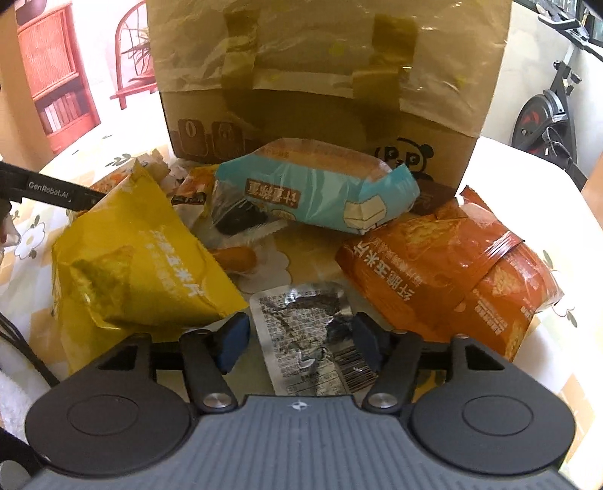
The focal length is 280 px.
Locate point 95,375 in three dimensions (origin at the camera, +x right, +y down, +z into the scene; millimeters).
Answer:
(-53, 33, 54)

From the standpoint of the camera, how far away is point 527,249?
0.13 metres

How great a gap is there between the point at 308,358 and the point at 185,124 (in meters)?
0.24

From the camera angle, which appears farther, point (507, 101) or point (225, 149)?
point (507, 101)

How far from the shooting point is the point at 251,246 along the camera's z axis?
202 mm

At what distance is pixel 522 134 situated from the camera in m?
0.97

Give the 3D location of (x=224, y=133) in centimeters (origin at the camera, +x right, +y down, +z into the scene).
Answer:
(-6.7, -10.8, 23.6)

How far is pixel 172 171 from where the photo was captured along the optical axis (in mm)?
274

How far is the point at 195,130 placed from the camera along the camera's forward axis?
24.7 centimetres

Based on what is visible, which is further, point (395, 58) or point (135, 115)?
point (135, 115)

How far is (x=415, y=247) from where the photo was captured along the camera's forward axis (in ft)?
0.47

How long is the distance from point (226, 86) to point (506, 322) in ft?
0.80

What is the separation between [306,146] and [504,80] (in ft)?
5.30

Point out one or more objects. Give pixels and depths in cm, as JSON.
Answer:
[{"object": "crumpled silver foil packet", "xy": [305, 324], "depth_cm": 16.0}, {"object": "box", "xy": [320, 75], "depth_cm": 16.7}, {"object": "yellow chip bag", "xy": [140, 264], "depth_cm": 10.5}, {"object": "orange chip bag", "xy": [445, 271], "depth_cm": 12.8}, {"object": "teal bread pack", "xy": [317, 189], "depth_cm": 15.5}]

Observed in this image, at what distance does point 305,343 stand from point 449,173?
16.1cm

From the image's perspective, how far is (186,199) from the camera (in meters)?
0.23

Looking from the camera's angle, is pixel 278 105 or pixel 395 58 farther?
pixel 278 105

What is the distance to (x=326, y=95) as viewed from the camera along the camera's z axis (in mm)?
175
